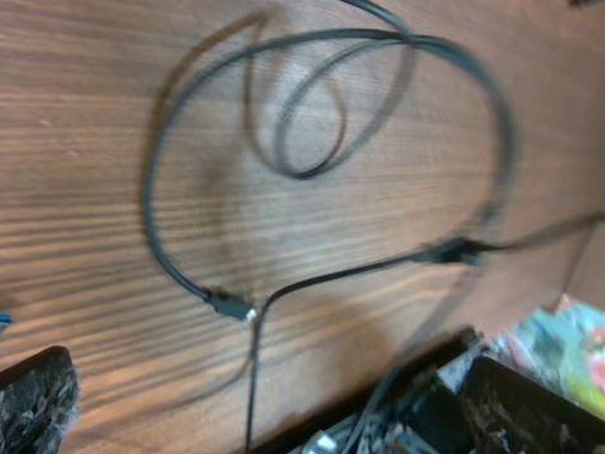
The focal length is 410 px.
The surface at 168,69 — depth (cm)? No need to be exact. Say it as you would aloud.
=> seventeen centimetres
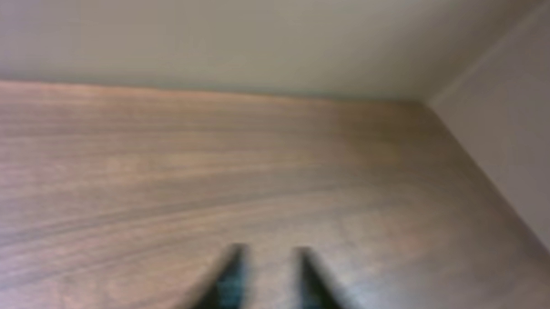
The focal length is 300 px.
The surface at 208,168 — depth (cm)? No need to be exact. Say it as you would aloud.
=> forty-five centimetres
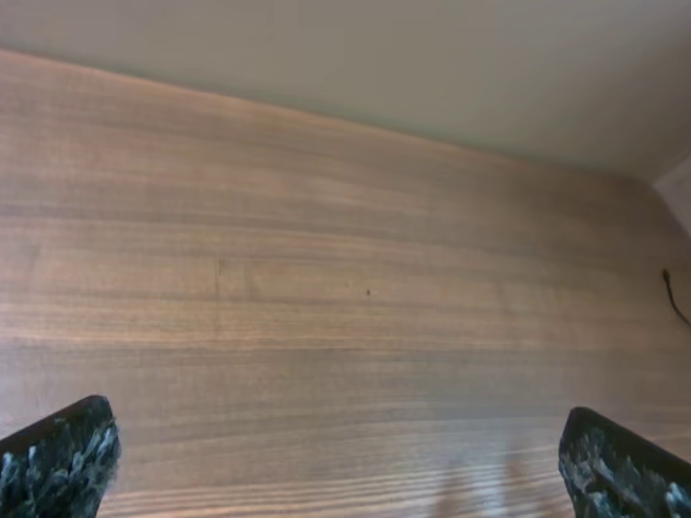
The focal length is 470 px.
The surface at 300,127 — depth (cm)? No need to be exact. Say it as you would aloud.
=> sixty-seven centimetres
